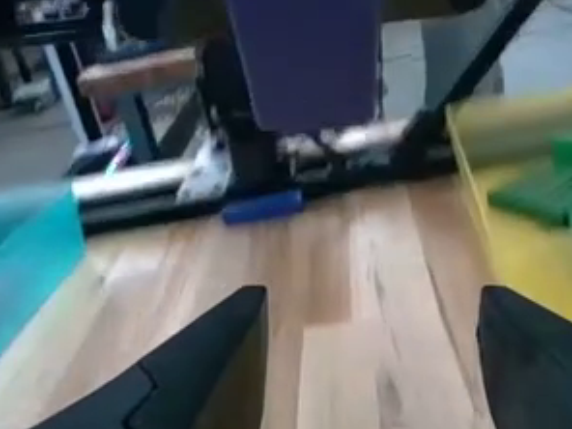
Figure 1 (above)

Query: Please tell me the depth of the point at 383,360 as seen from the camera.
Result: 36.6 cm
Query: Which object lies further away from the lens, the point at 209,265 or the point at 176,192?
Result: the point at 176,192
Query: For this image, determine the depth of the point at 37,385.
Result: 42.4 cm
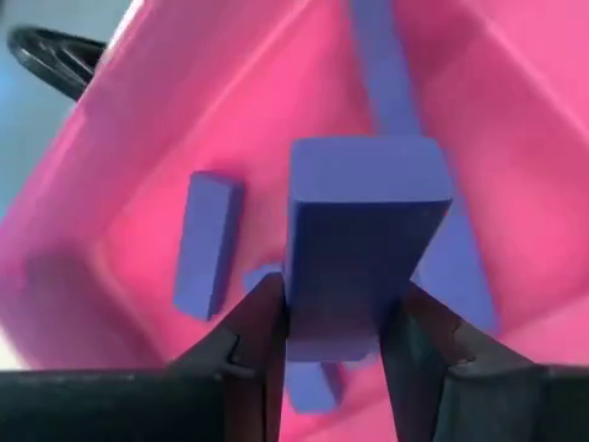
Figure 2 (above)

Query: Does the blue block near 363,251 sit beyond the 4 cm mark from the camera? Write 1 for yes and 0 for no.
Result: 1
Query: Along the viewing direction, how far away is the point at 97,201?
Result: 21.3 cm
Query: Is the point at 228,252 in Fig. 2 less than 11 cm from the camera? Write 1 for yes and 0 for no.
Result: 0
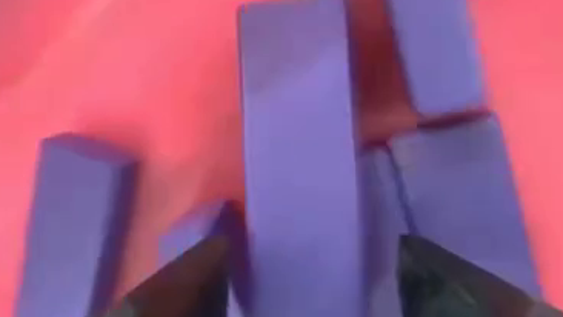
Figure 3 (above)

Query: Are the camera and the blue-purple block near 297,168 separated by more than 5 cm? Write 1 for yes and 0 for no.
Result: 1
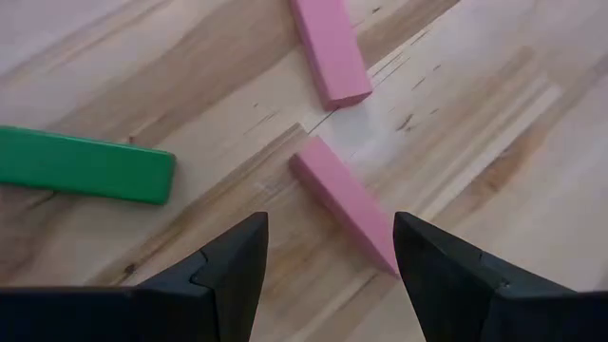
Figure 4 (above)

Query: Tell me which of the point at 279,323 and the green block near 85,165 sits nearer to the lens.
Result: the green block near 85,165
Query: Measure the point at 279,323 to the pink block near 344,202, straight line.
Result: 7.0 cm
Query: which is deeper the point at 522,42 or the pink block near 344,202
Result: the point at 522,42
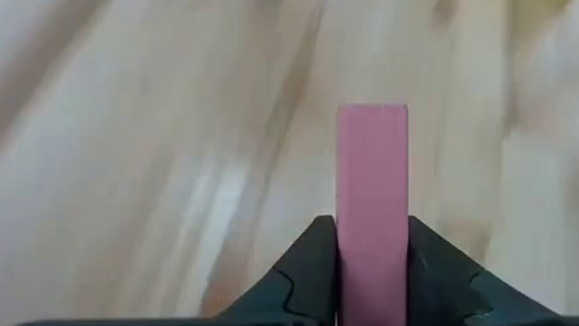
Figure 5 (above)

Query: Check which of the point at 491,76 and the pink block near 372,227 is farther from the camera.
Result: the point at 491,76
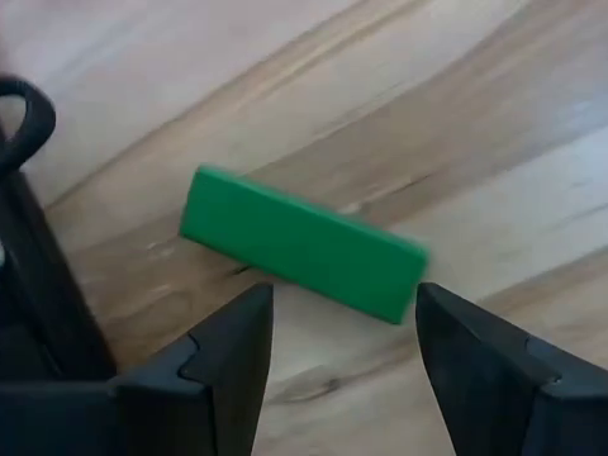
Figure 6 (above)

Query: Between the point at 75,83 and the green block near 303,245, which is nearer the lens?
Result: the green block near 303,245
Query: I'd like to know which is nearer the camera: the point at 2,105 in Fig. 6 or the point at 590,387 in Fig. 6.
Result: the point at 590,387 in Fig. 6
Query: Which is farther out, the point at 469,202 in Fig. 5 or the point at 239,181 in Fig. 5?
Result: the point at 469,202 in Fig. 5
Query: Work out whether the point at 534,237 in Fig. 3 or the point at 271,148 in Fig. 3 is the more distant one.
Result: the point at 534,237 in Fig. 3
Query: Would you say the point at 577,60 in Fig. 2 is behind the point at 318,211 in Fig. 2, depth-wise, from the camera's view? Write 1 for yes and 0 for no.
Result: 1
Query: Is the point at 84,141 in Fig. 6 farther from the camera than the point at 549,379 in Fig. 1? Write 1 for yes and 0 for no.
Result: 1
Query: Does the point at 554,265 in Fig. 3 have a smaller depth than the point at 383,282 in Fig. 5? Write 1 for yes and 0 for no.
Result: 0
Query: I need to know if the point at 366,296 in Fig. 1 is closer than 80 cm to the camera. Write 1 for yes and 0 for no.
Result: 1
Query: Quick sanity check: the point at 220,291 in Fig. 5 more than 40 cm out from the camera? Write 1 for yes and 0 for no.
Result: 0
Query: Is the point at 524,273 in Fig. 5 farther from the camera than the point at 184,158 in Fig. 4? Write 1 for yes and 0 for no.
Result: 1
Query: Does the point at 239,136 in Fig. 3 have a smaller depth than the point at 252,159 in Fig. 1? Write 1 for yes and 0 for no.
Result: 1
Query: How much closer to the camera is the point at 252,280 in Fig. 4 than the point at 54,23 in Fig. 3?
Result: 5.4 cm
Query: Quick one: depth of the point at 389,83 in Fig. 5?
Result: 22.6 cm
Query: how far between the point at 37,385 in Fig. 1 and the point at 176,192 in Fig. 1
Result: 27.3 cm
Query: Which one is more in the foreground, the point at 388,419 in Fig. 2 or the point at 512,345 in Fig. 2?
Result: the point at 512,345 in Fig. 2
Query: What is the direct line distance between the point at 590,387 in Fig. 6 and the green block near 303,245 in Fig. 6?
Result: 8.1 cm
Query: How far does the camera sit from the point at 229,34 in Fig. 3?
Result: 13.3 cm
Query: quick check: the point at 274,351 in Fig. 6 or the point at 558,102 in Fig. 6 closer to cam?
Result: the point at 558,102 in Fig. 6
